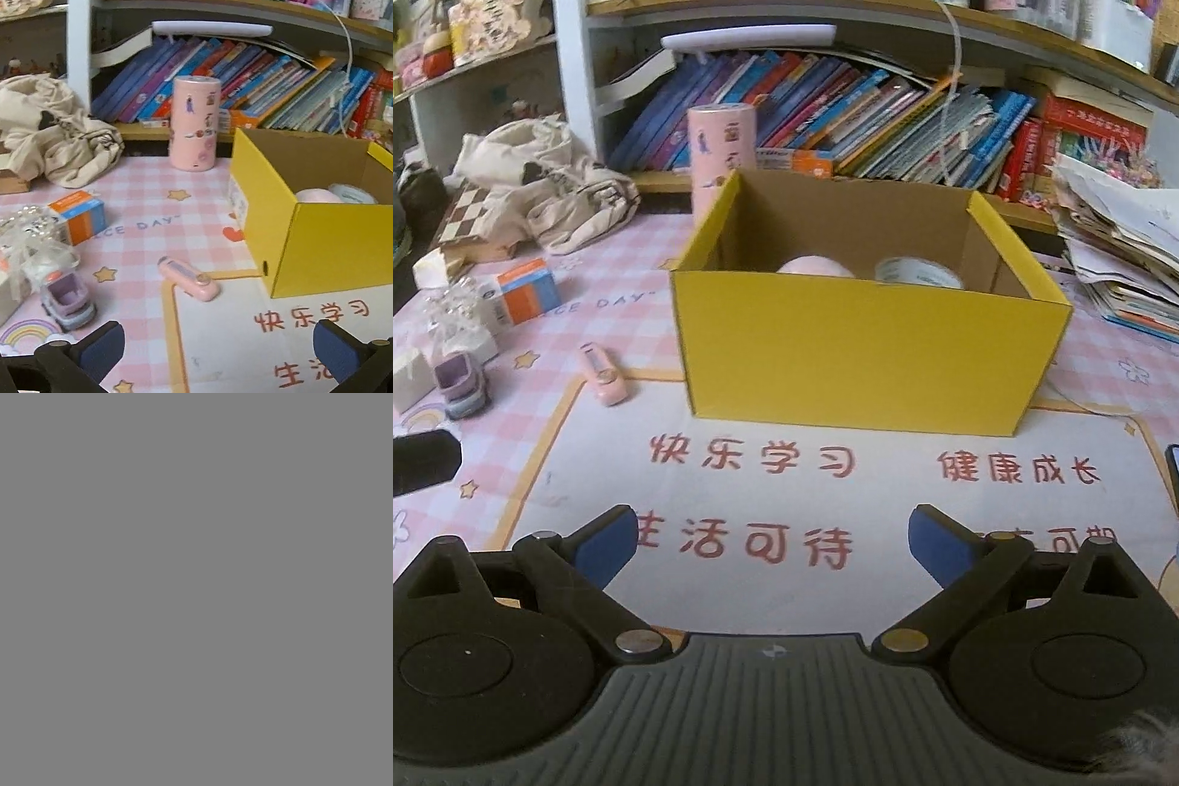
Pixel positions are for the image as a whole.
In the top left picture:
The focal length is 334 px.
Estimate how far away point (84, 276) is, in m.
0.354
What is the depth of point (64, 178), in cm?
51.4
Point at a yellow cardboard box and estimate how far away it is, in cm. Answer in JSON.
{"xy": [361, 244], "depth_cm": 33.5}
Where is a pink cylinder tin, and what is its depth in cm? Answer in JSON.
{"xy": [194, 121], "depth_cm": 54.0}
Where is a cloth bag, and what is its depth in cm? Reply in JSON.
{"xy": [49, 128], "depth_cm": 47.3}
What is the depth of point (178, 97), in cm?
52.4
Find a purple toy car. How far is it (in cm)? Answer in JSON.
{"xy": [68, 300], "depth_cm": 28.8}
